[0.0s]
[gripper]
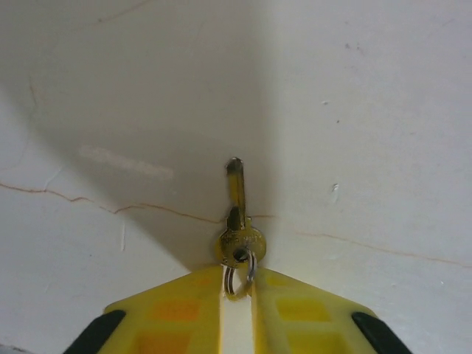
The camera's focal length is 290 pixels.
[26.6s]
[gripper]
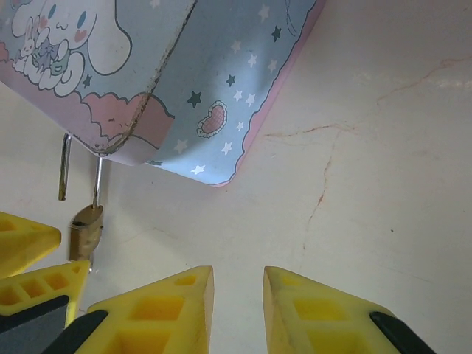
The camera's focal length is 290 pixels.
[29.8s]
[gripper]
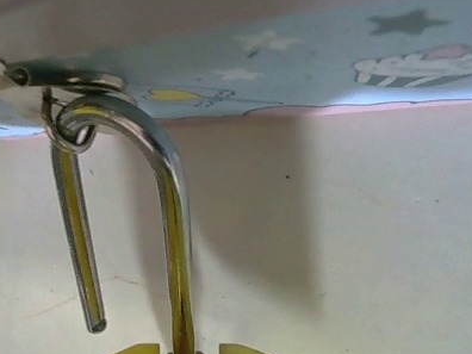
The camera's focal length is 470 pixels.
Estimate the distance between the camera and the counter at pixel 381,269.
approximately 9.0 cm
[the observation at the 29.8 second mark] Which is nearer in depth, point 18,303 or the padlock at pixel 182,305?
the padlock at pixel 182,305
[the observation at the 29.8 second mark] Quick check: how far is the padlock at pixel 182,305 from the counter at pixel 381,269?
approximately 3.9 cm
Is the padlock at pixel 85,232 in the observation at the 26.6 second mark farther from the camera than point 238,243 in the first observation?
yes
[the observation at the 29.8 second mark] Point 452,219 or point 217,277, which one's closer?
point 452,219
